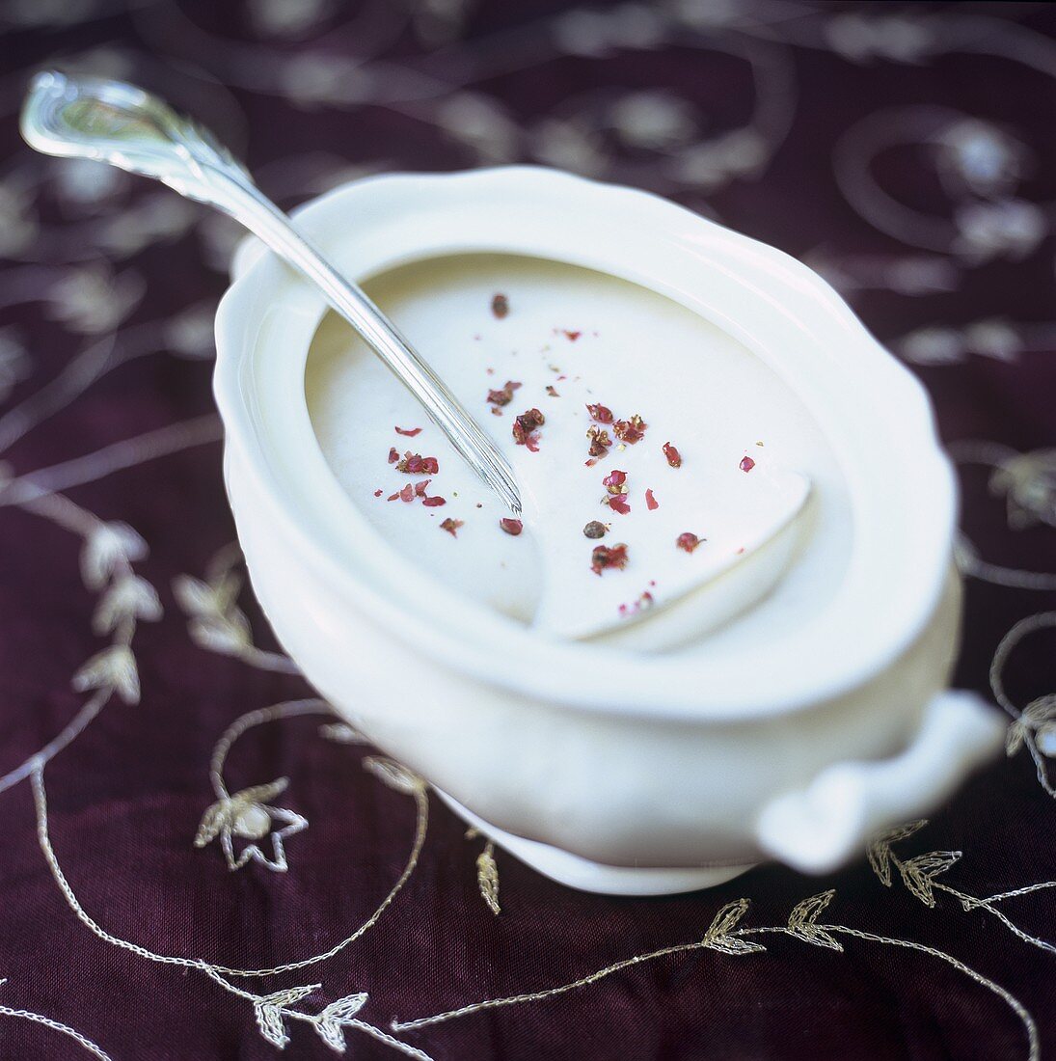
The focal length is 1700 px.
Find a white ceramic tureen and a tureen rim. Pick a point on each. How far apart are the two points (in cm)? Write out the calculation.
White ceramic tureen: at (651, 698), depth ≈ 37.0 cm
Tureen rim: at (506, 634), depth ≈ 38.3 cm
Difference in the image plane ≈ 3.4 cm
Depth difference = 38.3 − 37.0 = 1.3 cm
Total distance = √(difference in the image plane² + depth difference²) = √(3.4² + 1.3²) = 3.6 cm
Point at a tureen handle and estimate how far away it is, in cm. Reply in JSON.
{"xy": [879, 787], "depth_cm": 36.5}
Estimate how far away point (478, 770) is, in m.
0.396
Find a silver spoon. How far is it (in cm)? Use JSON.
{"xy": [233, 194], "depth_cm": 48.5}
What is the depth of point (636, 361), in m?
0.472
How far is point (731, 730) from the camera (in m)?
0.375
